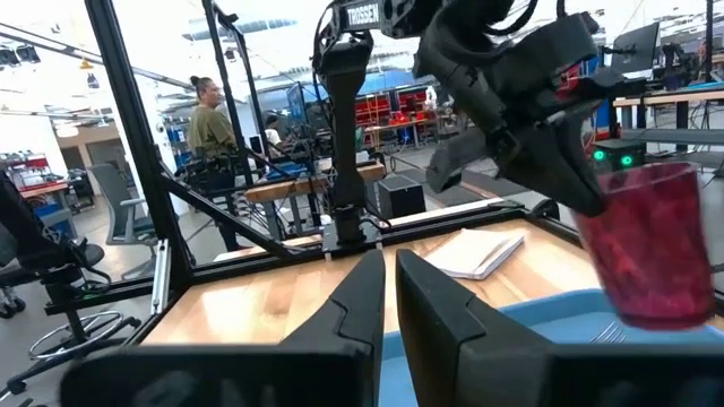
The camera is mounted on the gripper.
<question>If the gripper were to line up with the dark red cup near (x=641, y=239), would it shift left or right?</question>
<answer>right</answer>
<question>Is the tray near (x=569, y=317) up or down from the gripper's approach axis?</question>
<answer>down</answer>
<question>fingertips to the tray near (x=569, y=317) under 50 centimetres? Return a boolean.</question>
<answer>true</answer>
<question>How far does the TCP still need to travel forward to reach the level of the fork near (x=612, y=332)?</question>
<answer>210 millimetres</answer>
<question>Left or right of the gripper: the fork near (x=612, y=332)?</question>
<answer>right</answer>
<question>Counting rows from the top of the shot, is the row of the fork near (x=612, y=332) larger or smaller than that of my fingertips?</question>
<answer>larger</answer>
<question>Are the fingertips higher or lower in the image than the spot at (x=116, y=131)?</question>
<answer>lower</answer>
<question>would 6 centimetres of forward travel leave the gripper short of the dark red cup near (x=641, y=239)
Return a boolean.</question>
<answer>true</answer>
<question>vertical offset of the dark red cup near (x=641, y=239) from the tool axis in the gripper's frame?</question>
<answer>64 millimetres down</answer>
